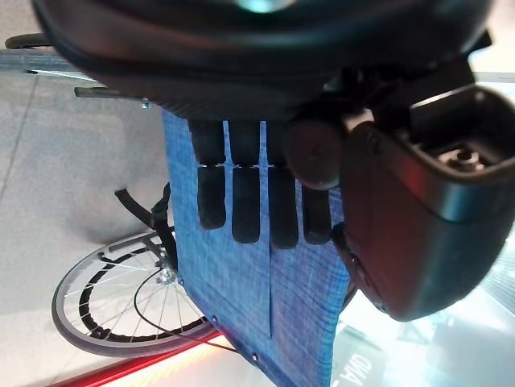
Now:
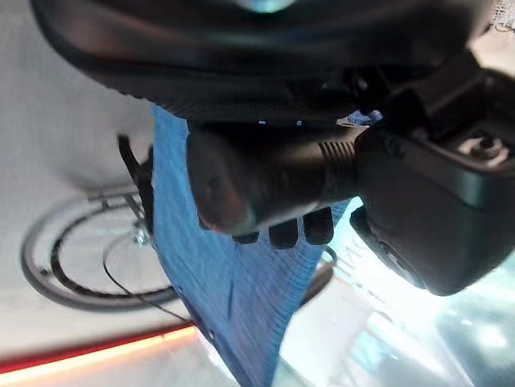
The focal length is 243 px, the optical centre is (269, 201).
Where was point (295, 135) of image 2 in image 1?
moved
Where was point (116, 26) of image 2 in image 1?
on the gripper
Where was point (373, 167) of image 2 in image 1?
on the gripper
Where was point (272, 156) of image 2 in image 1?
moved
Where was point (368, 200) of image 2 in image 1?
on the gripper
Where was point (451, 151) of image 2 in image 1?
on the gripper
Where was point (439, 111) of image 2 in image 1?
on the gripper
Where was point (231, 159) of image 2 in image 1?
moved
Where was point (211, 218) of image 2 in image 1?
on the gripper
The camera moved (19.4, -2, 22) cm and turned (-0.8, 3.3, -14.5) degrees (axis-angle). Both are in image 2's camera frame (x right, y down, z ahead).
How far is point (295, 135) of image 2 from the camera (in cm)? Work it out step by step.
Same point in image 1: it moved, so can't triangulate
Depth ≈ 7.7 cm
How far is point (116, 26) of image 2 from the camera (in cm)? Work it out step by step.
Same point in image 1: it moves with the camera, so can't triangulate
Depth ≈ 4.4 cm
